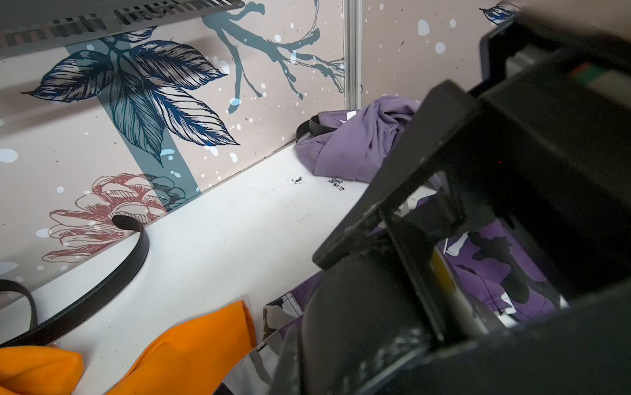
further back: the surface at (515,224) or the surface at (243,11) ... The surface at (243,11).
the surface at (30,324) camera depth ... 371 millimetres.
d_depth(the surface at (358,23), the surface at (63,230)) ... 254 millimetres.
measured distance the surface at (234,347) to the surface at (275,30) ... 639 millimetres.
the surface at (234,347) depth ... 326 millimetres.
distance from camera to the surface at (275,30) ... 603 millimetres.
